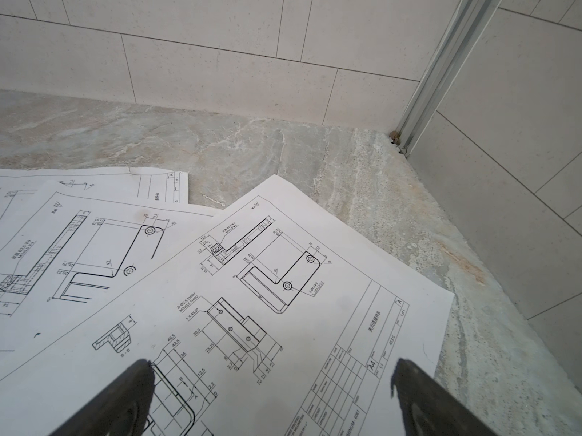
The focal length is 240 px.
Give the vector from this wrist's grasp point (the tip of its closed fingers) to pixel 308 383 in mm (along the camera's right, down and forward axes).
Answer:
(19, 47, 64)

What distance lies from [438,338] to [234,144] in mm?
299

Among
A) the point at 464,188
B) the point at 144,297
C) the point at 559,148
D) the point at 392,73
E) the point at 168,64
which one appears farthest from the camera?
the point at 392,73

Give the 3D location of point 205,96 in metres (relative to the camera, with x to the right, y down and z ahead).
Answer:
(-0.137, -0.178, 0.382)

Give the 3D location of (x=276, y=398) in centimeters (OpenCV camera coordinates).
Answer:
(-0.9, 10.4, 14.6)

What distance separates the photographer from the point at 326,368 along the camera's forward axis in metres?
0.164

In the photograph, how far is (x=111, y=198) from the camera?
0.224 m

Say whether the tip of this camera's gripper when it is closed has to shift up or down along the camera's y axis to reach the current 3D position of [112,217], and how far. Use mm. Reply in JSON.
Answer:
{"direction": "up", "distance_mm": 55}

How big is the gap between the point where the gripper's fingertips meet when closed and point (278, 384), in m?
0.074

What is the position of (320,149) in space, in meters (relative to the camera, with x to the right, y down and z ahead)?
(0.041, -0.093, 0.366)

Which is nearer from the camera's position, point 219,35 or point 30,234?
point 30,234

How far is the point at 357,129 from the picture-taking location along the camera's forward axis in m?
0.445

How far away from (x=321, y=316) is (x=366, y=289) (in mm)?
51

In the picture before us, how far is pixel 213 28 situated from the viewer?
1.096 ft

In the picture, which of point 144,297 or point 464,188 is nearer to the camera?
point 144,297

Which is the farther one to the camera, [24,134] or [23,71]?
[23,71]

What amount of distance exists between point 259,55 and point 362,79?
0.564ft

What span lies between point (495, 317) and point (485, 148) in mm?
178

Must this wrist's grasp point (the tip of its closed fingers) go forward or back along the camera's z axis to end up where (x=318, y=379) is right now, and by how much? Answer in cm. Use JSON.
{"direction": "forward", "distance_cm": 6.6}

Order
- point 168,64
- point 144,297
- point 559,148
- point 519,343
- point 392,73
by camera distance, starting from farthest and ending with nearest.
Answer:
point 392,73 → point 168,64 → point 559,148 → point 519,343 → point 144,297

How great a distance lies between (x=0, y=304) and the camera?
144 mm

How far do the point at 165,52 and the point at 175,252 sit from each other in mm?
293

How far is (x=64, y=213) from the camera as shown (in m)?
0.201

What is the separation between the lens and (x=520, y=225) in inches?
10.26

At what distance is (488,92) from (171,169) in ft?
1.236

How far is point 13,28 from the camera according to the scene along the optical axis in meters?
0.296

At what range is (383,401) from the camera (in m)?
0.159
